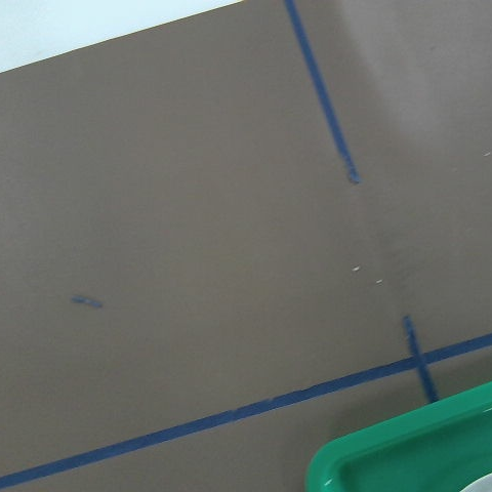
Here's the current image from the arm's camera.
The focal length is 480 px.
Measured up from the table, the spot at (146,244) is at 0 centimetres.
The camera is 43 centimetres above the table.
